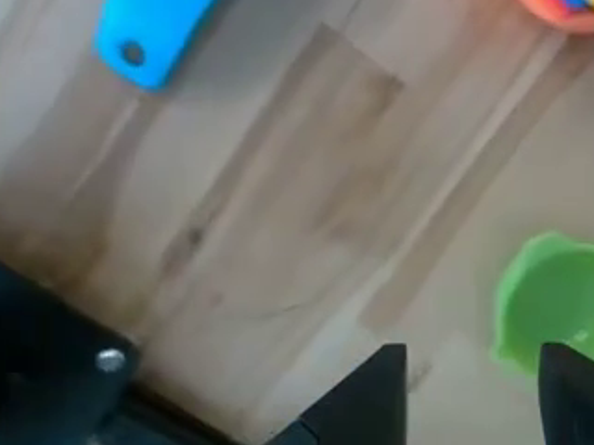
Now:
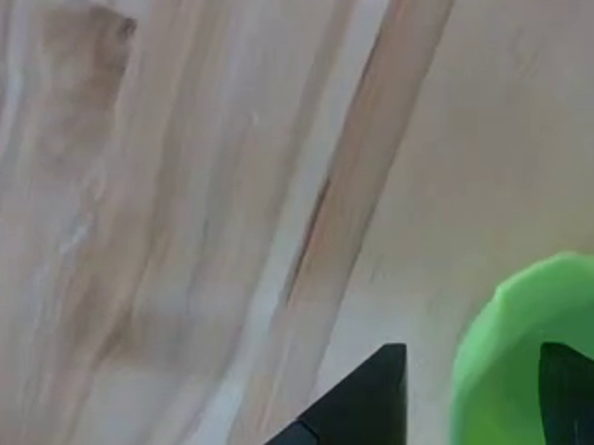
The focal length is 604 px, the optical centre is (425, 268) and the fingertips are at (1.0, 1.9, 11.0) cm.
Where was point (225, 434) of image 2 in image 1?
[374, 293]
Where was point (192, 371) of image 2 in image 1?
[370, 254]
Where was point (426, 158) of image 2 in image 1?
[510, 179]
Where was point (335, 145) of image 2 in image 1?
[470, 164]
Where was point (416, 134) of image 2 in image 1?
[508, 168]
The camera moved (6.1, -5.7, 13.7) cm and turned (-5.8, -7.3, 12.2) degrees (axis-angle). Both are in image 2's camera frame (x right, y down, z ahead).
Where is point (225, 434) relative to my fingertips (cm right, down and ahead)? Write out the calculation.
In image 1: (374, 293)
Lens distortion: small
Corrected for the turn = (374, 293) rotated by (5.8, 7.3, -12.2) degrees = (450, 234)
Shift in x = 450 - 225 = 225 px
Pixels from centre = 450 - 425 = 25 px
Depth = (focal length × move right - pixels from centre × move ahead) / shift = (604 × 6.1 - 25 × 13.7) / 225 = (3684.4 - 342.5) / 225 = 3341.9 / 225 = 14.9 cm
Right of the camera = (x - centre x) × depth / focal length = (225 - 425) × 14.9 / 604 = -4.9 cm
Down from the camera = (y - centre y) × depth / focal length = (434 - 268) × 14.9 / 604 = 4.1 cm
Offset = (right, down, depth) - fingertips = (-4.9, 4.1, 14.9) - (1.0, 1.9, 11.0) = (-5.9, 2.2, 3.9) cm
Is that point where the fingertips would close? no
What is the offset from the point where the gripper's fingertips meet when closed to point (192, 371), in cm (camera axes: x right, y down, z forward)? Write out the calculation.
In image 1: (370, 254)
Lens distortion: small
Corrected for the turn = (370, 254) rotated by (5.8, 7.3, -12.2) degrees = (438, 197)
Shift in x = 438 - 192 = 246 px
Pixels from centre = 438 - 425 = 13 px
Depth = (focal length × move right - pixels from centre × move ahead) / shift = (604 × 6.1 - 13 × 13.7) / 246 = (3684.4 - 178.1) / 246 = 3506.3 / 246 = 14.3 cm
Right of the camera = (x - centre x) × depth / focal length = (192 - 425) × 14.3 / 604 = -5.5 cm
Down from the camera = (y - centre y) × depth / focal length = (371 - 268) × 14.3 / 604 = 2.4 cm
Offset = (right, down, depth) - fingertips = (-5.5, 2.4, 14.3) - (1.0, 1.9, 11.0) = (-6.5, 0.5, 3.3) cm
Is that point where the fingertips would close? no
